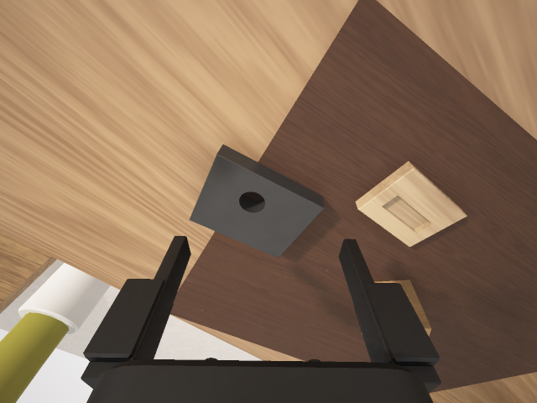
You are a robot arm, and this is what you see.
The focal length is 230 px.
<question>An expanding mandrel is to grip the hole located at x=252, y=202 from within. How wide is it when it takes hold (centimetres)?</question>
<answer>approx. 2.1 centimetres</answer>
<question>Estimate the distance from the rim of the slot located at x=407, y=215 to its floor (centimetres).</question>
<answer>approx. 0.5 centimetres</answer>
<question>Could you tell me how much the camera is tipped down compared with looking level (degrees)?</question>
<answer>approx. 52°</answer>
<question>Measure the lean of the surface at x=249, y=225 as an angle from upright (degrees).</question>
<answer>approx. 90°</answer>
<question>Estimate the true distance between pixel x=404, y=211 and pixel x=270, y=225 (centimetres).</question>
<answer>approx. 10.8 centimetres</answer>
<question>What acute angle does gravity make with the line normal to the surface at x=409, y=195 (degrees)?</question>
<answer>approx. 0°</answer>
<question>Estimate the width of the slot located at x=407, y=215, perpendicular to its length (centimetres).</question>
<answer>approx. 1.4 centimetres</answer>
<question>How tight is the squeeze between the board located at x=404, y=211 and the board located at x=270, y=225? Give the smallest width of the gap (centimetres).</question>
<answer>approx. 2.8 centimetres</answer>
